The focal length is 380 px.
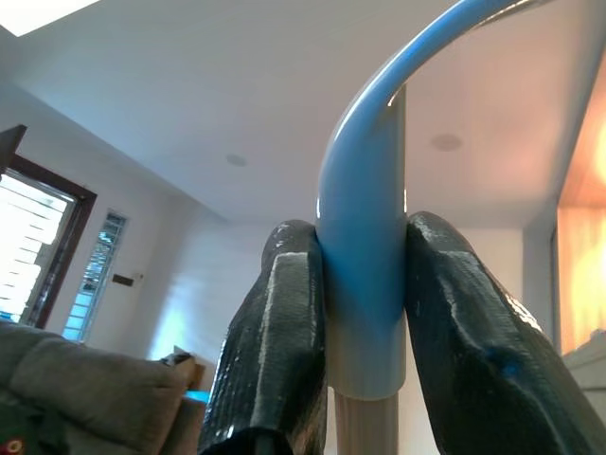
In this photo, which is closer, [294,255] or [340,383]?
[294,255]

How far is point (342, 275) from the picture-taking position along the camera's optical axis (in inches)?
3.36

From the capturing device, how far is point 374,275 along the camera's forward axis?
83mm

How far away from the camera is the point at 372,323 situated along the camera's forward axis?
0.090 m

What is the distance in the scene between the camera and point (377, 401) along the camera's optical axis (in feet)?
0.308

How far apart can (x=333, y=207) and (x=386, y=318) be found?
29mm

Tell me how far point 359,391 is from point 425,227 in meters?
0.044

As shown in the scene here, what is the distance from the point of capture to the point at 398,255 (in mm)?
82

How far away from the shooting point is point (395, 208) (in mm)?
81

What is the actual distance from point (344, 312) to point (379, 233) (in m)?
0.023

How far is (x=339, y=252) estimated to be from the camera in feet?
0.274

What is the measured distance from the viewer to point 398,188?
8.7 centimetres

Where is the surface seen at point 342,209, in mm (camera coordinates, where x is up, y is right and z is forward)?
(3, 9, 83)

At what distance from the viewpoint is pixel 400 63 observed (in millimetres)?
81

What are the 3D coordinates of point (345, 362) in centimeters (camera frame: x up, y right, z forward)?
(-3.5, 1.1, 9.7)

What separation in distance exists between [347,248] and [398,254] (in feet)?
0.035

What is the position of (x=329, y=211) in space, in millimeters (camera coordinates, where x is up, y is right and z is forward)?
(2, 6, 84)

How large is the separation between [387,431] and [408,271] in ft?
0.161
